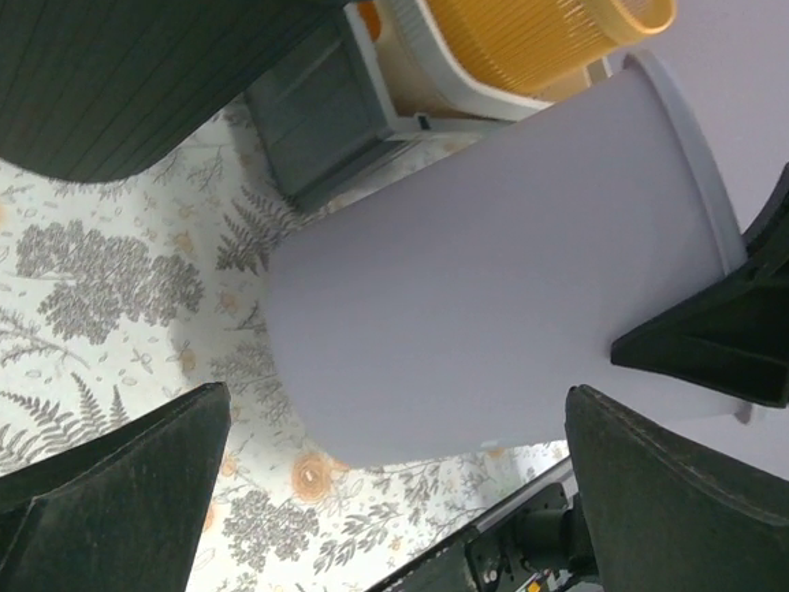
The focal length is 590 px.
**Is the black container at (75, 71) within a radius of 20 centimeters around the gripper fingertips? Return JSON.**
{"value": false}

